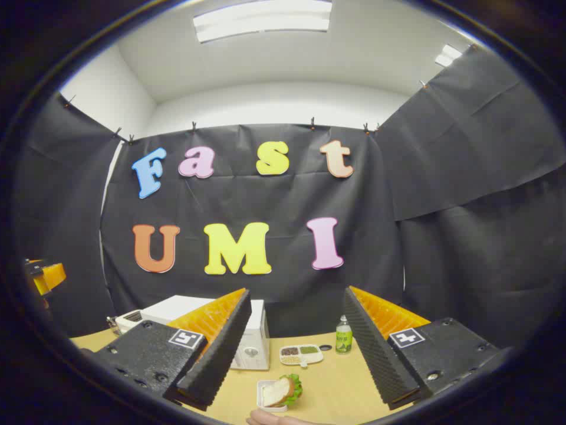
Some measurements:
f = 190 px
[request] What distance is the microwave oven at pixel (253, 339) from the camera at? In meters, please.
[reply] Somewhere near 0.448 meters.
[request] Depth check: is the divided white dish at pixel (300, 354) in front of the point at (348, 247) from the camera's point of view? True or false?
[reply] true
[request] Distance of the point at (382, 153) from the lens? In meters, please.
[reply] Its depth is about 1.124 meters.
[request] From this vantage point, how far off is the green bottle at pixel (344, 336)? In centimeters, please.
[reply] Roughly 51.7 centimeters from the viewpoint.
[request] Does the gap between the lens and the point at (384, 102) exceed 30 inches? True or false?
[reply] true
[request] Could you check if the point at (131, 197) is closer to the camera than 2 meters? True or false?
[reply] true
